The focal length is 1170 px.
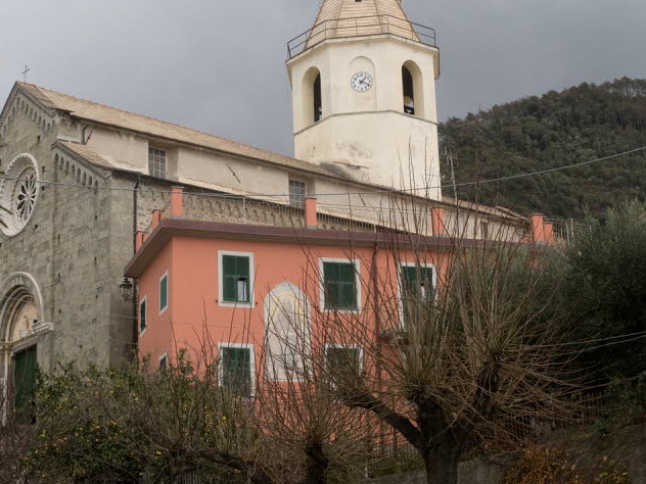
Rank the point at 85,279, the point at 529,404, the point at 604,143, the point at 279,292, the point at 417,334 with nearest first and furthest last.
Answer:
the point at 417,334, the point at 529,404, the point at 279,292, the point at 85,279, the point at 604,143

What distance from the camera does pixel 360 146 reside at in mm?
50289

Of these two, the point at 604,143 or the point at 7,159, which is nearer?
the point at 7,159

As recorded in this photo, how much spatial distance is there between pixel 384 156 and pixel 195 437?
106ft

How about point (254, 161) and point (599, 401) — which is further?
point (254, 161)

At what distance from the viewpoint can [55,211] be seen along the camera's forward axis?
3818 centimetres

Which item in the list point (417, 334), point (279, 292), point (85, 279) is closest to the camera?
point (417, 334)

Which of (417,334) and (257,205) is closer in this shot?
(417,334)

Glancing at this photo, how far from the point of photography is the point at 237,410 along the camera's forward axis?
1919cm

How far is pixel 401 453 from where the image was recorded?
71.7 ft

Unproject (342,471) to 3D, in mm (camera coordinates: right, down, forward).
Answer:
(305, 3551, 18261)

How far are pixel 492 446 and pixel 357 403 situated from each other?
4.83 m

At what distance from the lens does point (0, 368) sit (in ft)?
132

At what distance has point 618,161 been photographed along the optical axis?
71.0 m

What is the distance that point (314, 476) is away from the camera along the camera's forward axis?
689 inches

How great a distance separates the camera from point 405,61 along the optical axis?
170 feet

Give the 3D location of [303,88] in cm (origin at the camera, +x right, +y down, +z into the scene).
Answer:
(-90, -695, 5275)

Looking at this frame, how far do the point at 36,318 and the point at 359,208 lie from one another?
40.3 feet

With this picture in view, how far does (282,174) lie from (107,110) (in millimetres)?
6765

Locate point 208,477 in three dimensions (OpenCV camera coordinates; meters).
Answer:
(-2.15, 4.40, 21.94)

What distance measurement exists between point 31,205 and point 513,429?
79.0 feet

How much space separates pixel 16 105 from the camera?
4163 cm

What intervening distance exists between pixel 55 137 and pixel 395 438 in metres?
23.7
